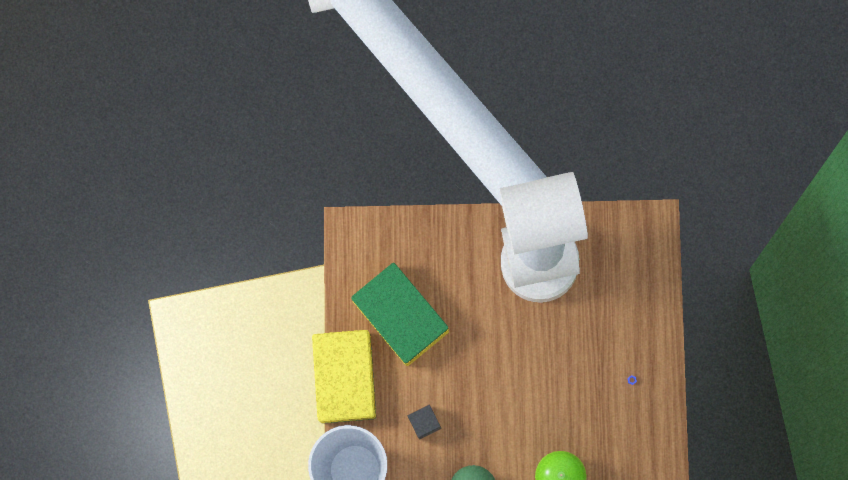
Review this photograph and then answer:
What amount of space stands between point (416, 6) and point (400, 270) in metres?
1.098

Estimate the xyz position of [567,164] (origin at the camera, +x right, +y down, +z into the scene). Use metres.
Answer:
(0.242, -0.127, 3.254)

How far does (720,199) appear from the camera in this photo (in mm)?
3230

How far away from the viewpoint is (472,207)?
2353 millimetres

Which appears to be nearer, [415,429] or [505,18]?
[415,429]

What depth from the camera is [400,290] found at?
230.5 cm

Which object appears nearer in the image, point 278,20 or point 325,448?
point 325,448

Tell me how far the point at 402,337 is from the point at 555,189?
1.338 ft

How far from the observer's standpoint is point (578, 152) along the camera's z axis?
3.257 meters

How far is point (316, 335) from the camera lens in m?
2.304

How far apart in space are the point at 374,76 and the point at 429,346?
3.525 ft

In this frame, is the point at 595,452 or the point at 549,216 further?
the point at 595,452

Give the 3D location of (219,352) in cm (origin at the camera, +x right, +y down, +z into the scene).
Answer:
(-24.8, 13.6, 234.0)

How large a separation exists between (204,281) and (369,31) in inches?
47.34

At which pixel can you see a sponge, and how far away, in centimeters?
(400,314), 230.0 centimeters

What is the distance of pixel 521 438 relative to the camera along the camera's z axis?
230.1 cm

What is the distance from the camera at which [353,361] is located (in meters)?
2.297

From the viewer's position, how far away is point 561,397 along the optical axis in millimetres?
2307
